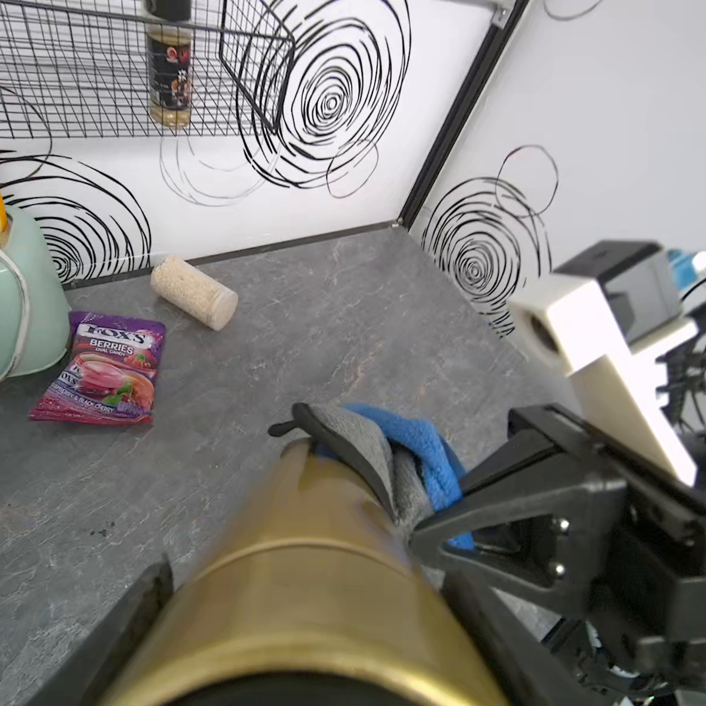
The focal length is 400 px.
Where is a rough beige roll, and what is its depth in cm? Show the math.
Position in the image: (196, 292)
Endpoints: (156, 267), (232, 315)
Span in the image = sqrt((232 - 156)**2 + (315 - 267)**2) = 90 px
True span ~ 13.3 cm
Distance from the camera = focal length * true span / span in the image = 400 * 13.3 / 90 = 59.1 cm
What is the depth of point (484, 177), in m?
0.808
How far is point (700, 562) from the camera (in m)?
0.137
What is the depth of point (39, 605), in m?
0.394
